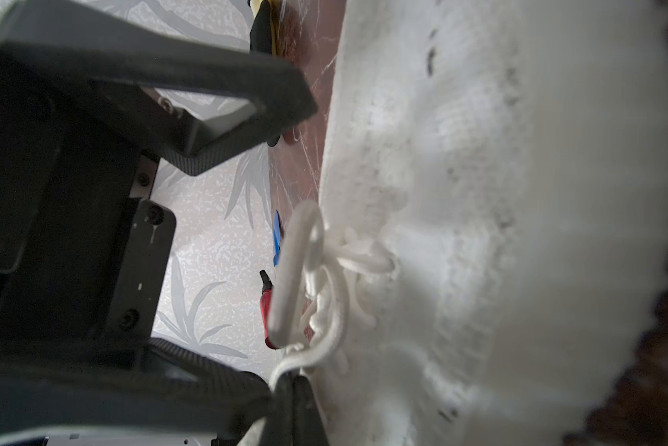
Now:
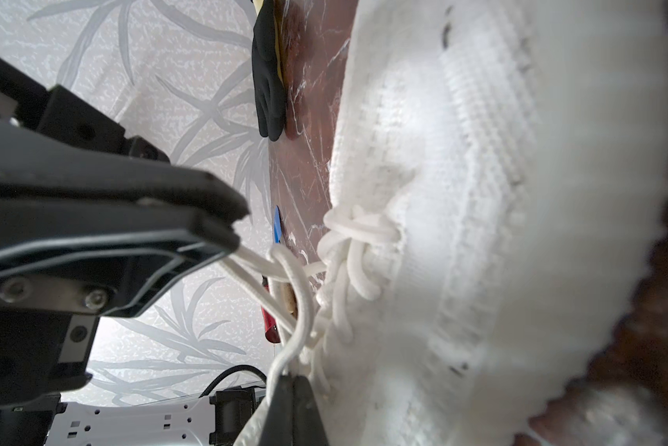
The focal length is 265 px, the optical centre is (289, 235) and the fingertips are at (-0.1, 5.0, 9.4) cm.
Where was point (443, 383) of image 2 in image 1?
[433, 426]
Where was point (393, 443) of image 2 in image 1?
out of view
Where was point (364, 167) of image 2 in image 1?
[354, 187]
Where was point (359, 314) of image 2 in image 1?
[354, 344]
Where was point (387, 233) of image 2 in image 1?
[380, 264]
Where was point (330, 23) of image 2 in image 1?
[323, 31]
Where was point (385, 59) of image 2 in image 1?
[373, 76]
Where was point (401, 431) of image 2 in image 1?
out of view
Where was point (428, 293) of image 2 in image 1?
[421, 327]
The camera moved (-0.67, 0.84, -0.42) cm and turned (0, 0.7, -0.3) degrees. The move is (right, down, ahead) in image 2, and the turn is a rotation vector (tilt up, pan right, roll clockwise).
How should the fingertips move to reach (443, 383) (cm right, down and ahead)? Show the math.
In image 1: (433, 426)
Lens distortion: small
Without the rotation = (433, 426) rotated by (0, -0.7, 0.3) degrees = (428, 425)
Parallax in y = 425 - 383 = 42 px
Pixels from centre = 425 - 235 = 190 px
Depth = (focal length * move down - pixels from centre * move ahead) / parallax = (265 * 0.84 - 190 * (-0.42)) / 42 = (222.6 - (-79.8)) / 42 = 302.4 / 42 = 7.2 cm
Right of the camera ≈ 4.2 cm
Down from the camera ≈ 3.8 cm
From the fingertips = (right, down, depth) - fingertips = (4.2, 3.8, 7.2) - (-0.1, 5.0, 9.4) = (4.3, -1.2, -2.2) cm
If I closed now, would that point be between the fingertips? no
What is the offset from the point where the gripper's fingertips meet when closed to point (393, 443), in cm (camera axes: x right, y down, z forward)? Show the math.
In image 1: out of view, so can't triangulate
Depth ≈ 9.2 cm
Right of the camera ≈ 3.6 cm
Down from the camera ≈ 6.8 cm
From the fingertips = (right, down, depth) - fingertips = (3.6, 6.8, 9.2) - (-0.1, 5.0, 9.4) = (3.7, 1.8, -0.2) cm
If I closed now, would that point be between the fingertips? maybe
